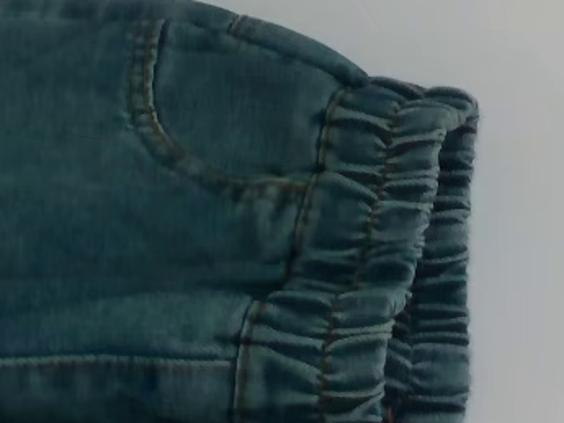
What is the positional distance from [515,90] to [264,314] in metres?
0.14

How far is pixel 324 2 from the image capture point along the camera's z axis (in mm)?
403

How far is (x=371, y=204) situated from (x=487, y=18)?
0.10 m

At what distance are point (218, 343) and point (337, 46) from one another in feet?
0.48

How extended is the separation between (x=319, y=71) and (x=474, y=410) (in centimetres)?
13.4

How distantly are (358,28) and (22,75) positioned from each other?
0.14m

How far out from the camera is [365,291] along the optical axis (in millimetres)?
310

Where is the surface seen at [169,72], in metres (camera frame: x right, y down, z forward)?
(-0.044, -0.054, 0.385)

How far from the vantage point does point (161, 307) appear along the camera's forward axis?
0.30 m

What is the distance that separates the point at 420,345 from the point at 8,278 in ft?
0.47

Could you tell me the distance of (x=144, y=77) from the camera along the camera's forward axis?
38.6 cm

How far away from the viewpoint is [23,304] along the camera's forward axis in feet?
1.03

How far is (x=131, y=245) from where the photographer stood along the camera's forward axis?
13.75 inches

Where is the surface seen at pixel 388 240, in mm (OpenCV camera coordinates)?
(34, 10, 323)

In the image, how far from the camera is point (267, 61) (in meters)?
0.38

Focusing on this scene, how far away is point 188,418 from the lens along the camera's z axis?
298 millimetres

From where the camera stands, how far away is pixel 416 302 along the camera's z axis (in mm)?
329

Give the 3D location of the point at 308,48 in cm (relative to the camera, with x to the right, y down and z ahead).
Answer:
(1.0, -6.2, 37.7)
